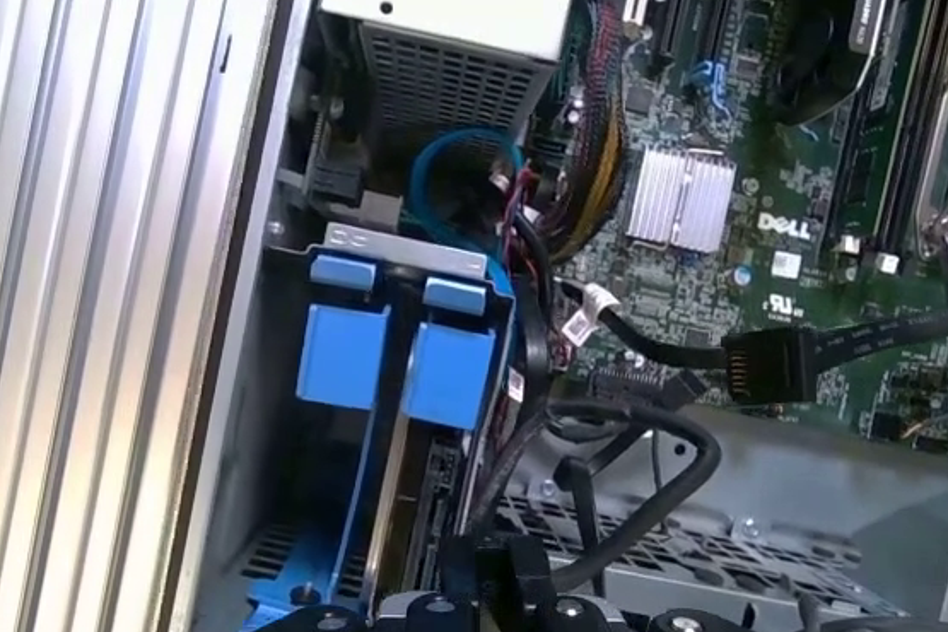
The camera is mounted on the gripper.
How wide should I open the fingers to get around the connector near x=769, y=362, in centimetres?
1.6 cm
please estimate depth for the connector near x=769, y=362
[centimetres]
12.1 cm
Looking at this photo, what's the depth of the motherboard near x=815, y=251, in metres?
0.320 m
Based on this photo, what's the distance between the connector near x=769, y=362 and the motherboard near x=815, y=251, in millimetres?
238 mm
